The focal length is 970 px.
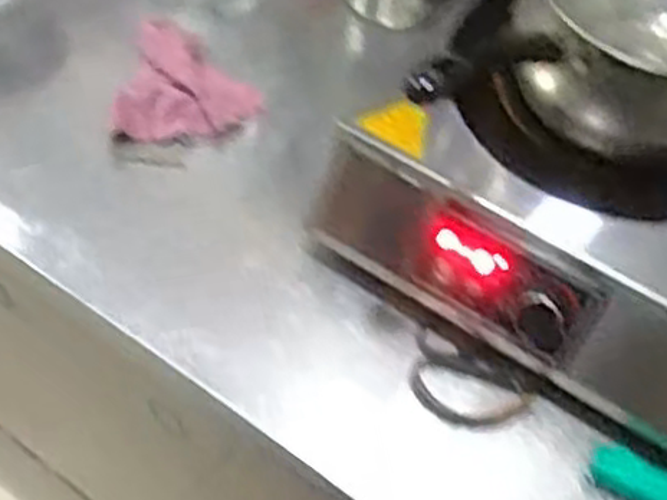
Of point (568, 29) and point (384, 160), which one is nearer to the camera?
point (568, 29)

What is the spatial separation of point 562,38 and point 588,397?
0.854 ft

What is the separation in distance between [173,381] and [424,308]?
211 mm

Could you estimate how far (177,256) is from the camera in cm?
83.2

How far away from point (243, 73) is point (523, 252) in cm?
39.0

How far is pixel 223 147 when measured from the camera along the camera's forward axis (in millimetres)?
887

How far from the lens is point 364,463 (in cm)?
74.6

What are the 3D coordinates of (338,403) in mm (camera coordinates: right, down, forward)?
(3, 122, 770)

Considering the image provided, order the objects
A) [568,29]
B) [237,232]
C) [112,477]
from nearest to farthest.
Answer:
[568,29]
[237,232]
[112,477]

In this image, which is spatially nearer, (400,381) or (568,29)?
(568,29)

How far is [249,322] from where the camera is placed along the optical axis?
0.805 metres

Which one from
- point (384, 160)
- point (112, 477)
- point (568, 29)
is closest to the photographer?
point (568, 29)

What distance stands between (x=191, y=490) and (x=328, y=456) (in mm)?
649

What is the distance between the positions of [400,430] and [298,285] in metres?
0.154

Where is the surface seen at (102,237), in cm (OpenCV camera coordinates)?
(-19.9, -1.0, 82.5)

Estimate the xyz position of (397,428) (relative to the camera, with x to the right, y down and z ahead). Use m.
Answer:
(0.049, 0.140, 0.760)

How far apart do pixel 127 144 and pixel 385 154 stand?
10.08 inches

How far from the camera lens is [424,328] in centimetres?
78.8

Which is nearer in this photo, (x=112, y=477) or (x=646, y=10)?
(x=646, y=10)

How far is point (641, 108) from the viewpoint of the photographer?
2.338 ft

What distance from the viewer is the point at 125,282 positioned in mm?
809

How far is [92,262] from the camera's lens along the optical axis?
32.09 inches

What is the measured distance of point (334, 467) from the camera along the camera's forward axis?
744 mm
